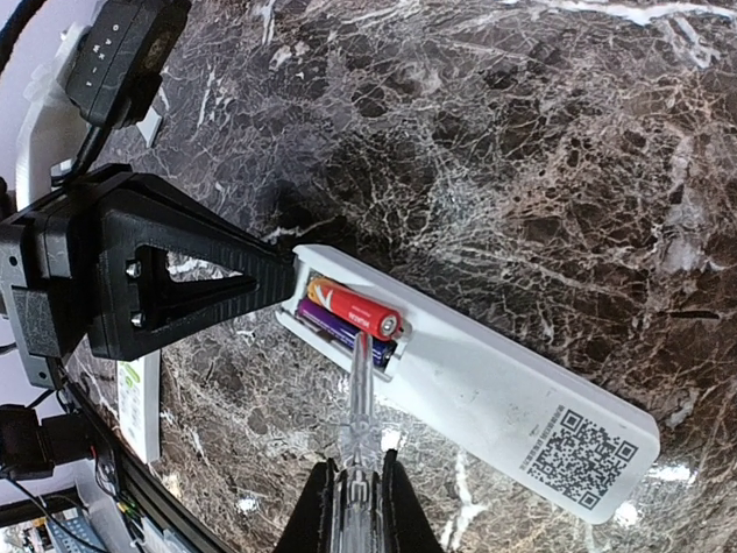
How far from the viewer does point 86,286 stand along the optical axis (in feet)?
0.391

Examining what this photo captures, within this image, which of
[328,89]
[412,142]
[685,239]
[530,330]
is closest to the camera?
[685,239]

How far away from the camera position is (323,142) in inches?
6.82

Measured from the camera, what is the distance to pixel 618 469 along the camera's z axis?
9.0 cm

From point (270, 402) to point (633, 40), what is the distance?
0.228m

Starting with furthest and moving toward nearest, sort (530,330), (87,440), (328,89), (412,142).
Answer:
(87,440)
(328,89)
(412,142)
(530,330)

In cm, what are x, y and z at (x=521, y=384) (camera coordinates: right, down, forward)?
(4.5, 3.2, 10.8)

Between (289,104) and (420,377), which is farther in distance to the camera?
(289,104)

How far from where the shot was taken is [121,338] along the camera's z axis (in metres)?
0.131

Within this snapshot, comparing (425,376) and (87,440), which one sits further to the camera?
(87,440)

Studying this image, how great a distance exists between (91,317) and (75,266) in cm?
3.2

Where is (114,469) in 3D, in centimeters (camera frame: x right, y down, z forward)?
(-28.2, 21.7, 34.6)

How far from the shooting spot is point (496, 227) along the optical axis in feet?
0.435

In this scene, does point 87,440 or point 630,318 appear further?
point 87,440

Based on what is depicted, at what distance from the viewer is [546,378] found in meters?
0.104

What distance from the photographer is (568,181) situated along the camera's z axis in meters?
0.117

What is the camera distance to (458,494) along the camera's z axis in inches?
5.60

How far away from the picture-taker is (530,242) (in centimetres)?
12.6

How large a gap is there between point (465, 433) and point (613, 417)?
0.153 feet

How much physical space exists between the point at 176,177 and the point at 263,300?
0.150m

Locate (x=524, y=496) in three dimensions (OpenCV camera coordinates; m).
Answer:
(0.059, 0.083, 0.127)

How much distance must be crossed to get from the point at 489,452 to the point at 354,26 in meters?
0.184

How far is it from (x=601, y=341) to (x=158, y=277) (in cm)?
17.0
